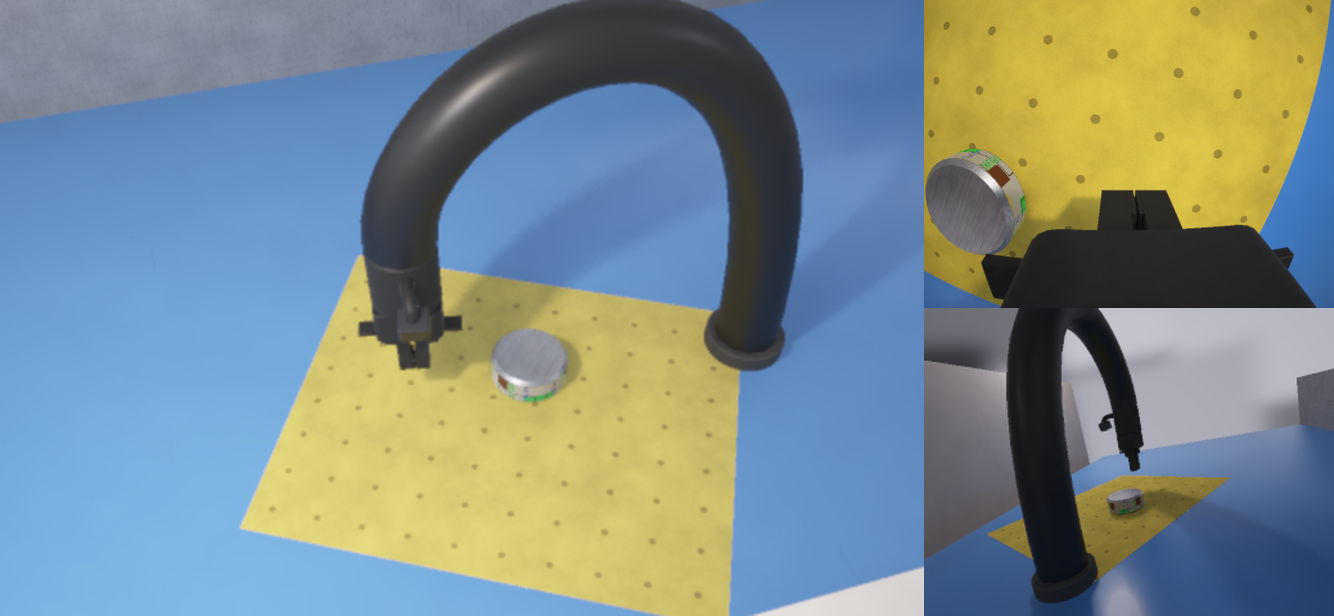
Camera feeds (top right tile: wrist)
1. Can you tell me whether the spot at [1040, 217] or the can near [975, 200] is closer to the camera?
can near [975, 200]
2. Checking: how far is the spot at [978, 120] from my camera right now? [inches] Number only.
7.1
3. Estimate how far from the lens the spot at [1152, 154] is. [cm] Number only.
18.9
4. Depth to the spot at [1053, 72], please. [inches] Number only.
6.7
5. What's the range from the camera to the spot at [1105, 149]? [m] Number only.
0.187
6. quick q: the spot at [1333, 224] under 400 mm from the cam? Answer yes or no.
Yes
